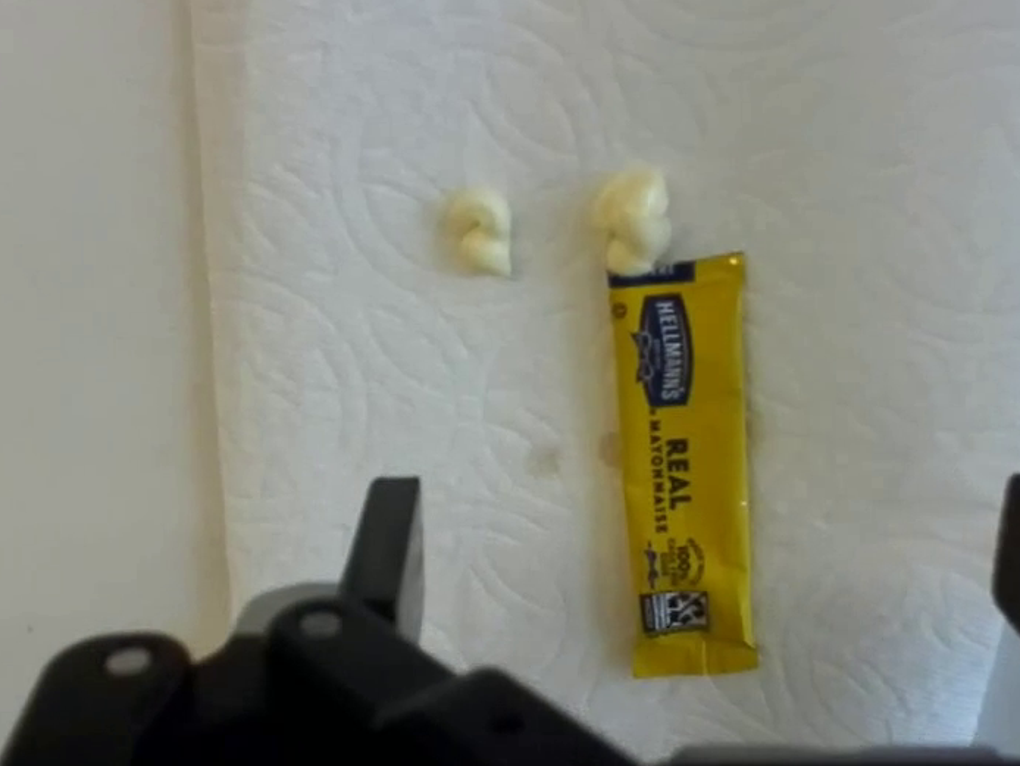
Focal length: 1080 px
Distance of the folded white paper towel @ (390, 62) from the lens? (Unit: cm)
21.8 cm
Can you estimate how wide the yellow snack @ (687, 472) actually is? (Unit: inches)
1.1 in
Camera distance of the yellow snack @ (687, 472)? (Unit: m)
0.241 m
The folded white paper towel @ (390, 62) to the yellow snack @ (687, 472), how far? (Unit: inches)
4.3 in
